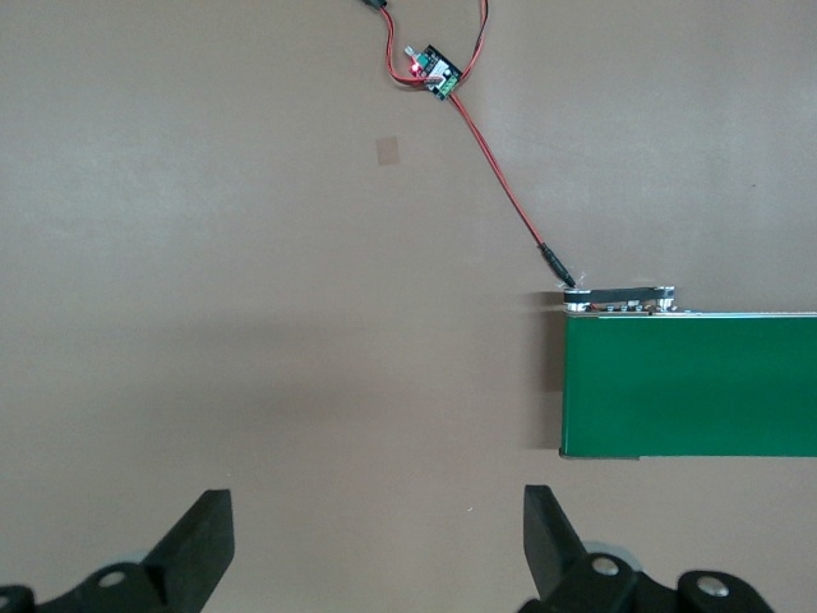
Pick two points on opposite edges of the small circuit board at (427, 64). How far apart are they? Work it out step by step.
Actual span ≈ 6.6 cm
Endpoints: (408, 47), (453, 88)
Span in the image = √((453 − 408)² + (88 − 47)²) = 61 px
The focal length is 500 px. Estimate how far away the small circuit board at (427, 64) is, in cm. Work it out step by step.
Depth = focal length × actual span ÷ span in the image = 500 × 6.6 ÷ 61 = 54.1 cm
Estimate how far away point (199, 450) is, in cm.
61.2
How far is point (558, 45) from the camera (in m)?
0.524
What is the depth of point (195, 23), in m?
0.536
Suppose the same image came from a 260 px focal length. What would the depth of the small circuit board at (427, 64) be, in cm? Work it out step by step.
Depth = focal length × actual span ÷ span in the image = 260 × 6.6 ÷ 61 = 28.1 cm
